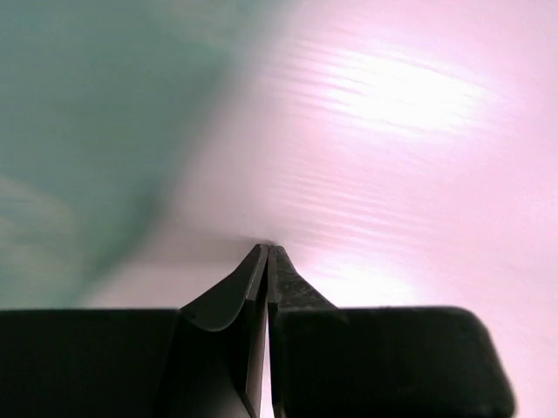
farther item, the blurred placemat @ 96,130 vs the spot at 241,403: The blurred placemat @ 96,130.
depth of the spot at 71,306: 14.7cm.
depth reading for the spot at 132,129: 12.8cm.
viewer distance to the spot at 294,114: 13.0cm.
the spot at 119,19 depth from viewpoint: 11.7cm.
